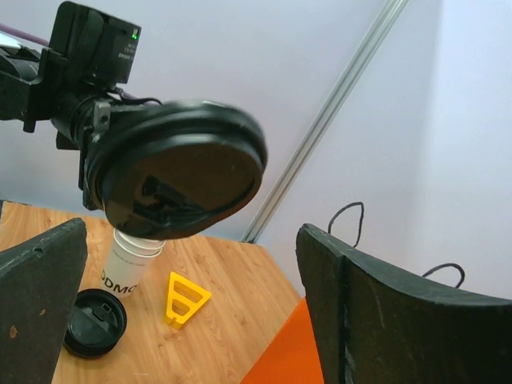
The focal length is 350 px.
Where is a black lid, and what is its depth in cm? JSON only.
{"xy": [97, 326], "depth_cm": 50.2}
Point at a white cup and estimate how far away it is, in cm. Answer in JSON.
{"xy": [133, 253], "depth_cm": 57.0}
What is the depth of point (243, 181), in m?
0.169
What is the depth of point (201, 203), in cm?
17.5
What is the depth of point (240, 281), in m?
0.842
